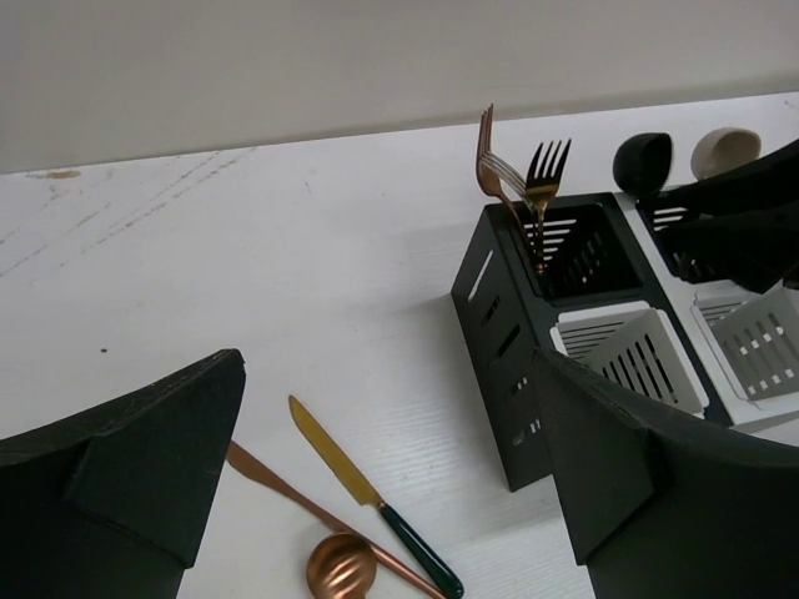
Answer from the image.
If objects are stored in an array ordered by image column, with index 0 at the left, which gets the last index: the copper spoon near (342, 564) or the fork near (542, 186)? the fork
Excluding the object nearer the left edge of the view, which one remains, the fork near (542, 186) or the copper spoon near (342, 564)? the fork
